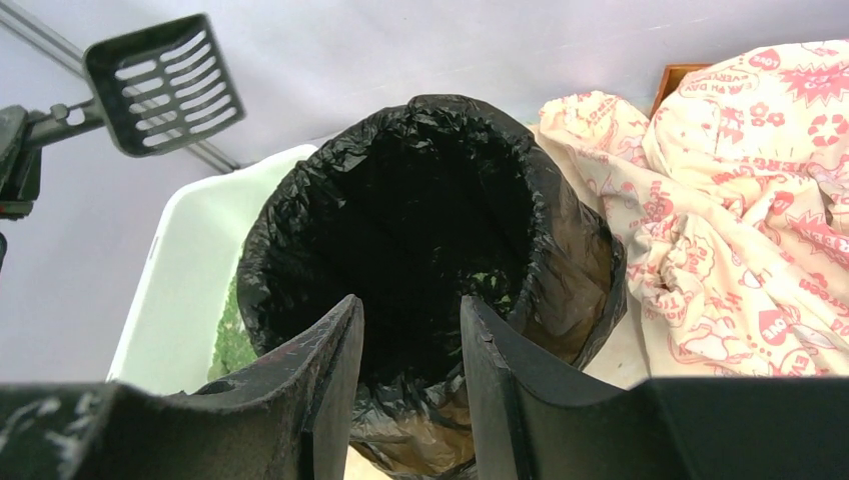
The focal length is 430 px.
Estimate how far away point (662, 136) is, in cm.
43.4
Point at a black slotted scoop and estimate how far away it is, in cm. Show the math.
Location: (166, 102)
Opposite edges: (31, 128), (226, 69)
Size in pixels = sqrt((226 - 31)^2 + (128 - 69)^2) = 204 px
Actual size ≈ 16.7 cm
Distance from the camera = focal length * actual size / size in pixels = 430 * 16.7 / 204 = 35.2 cm
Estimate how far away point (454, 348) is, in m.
0.52
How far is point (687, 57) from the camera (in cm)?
52.6
